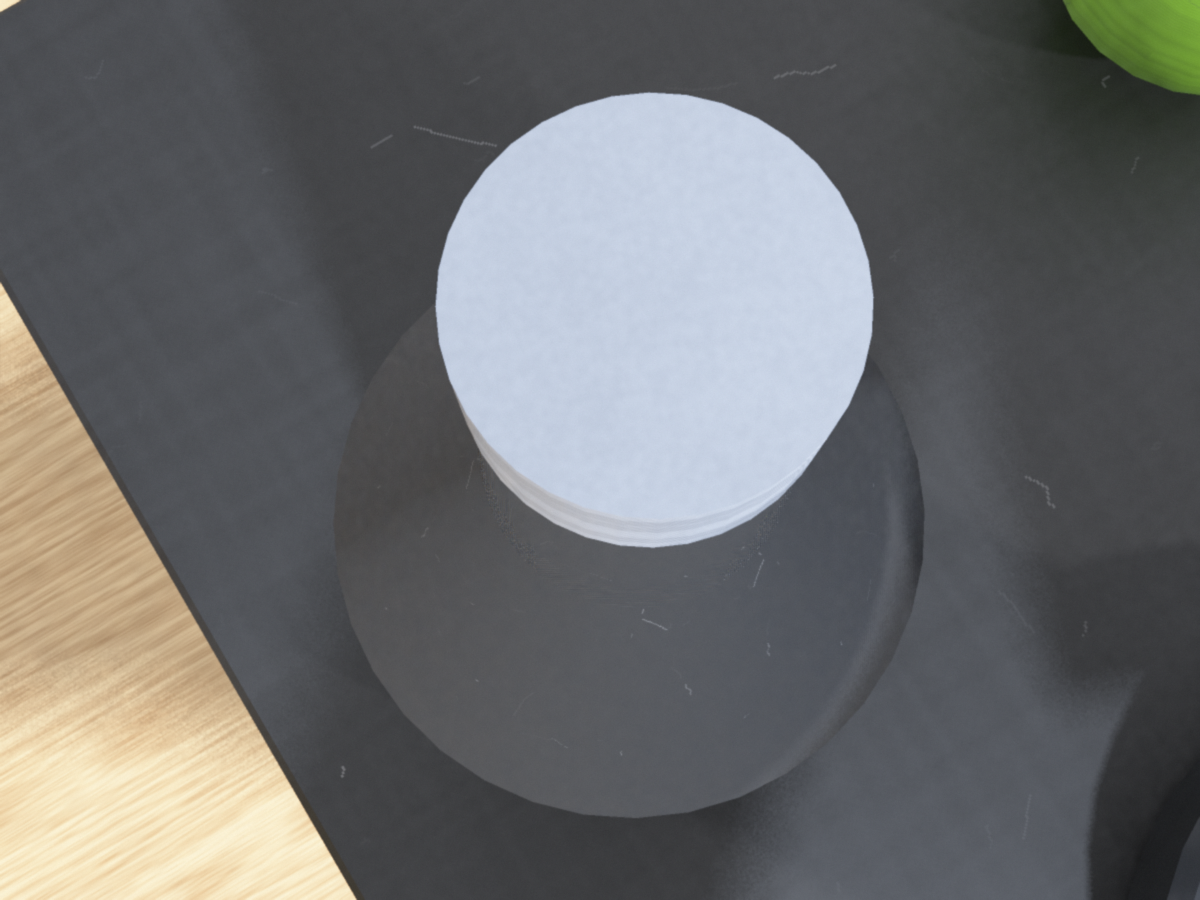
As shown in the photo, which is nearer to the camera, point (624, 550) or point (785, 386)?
point (785, 386)

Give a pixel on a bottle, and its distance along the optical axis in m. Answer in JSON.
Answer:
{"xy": [638, 422], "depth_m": 0.128}

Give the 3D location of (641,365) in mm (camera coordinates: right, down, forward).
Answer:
(3, -6, 129)

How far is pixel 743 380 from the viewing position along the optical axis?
0.129 meters

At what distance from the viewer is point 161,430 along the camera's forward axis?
434mm

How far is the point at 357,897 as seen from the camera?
0.418 meters

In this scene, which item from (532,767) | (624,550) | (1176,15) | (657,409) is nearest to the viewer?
(657,409)

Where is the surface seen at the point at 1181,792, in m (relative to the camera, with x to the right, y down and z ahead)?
(0.126, 0.074, 0.410)

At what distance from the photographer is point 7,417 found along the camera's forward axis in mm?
1055

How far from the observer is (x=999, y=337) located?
1.435 feet

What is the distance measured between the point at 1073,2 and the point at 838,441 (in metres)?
0.242

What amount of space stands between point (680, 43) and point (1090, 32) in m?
0.094

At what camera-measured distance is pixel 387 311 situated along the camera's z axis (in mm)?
438

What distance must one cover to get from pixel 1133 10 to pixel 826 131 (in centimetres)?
7.7

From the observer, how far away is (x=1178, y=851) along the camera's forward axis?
39.0 centimetres

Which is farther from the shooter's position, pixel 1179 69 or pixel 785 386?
pixel 1179 69

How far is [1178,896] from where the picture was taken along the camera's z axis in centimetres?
38.5
